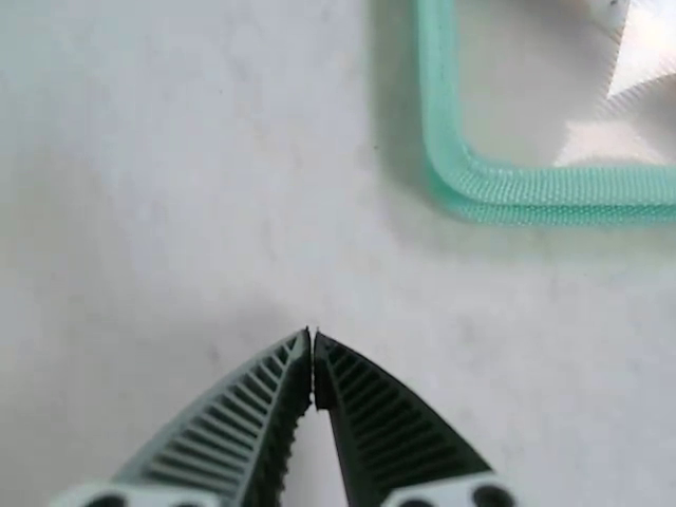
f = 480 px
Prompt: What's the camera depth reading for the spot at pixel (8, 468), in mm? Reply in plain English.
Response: The camera sees the spot at pixel (8, 468) at a depth of 190 mm.

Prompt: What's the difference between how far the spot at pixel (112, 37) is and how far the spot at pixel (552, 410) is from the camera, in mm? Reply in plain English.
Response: Along the viewing axis, the spot at pixel (112, 37) lies beyond the spot at pixel (552, 410) by 28 mm.

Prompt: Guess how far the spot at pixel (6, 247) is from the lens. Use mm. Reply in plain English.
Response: The distance between the camera and the spot at pixel (6, 247) comes out to 202 mm.

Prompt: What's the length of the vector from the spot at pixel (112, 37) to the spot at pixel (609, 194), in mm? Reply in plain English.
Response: The spot at pixel (112, 37) and the spot at pixel (609, 194) sit about 213 mm from each other.

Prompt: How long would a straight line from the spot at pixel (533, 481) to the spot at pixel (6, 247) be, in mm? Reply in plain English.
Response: The distance separating the spot at pixel (533, 481) and the spot at pixel (6, 247) is roughly 230 mm.

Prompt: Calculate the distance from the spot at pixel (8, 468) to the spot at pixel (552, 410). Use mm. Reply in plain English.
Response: The straight-line distance between the spot at pixel (8, 468) and the spot at pixel (552, 410) is 214 mm.

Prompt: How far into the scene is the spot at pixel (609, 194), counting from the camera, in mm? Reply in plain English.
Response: From where the picture was taken, the spot at pixel (609, 194) is about 175 mm away.

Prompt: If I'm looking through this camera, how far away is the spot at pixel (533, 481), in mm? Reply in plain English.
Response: The spot at pixel (533, 481) sits 176 mm from the camera.

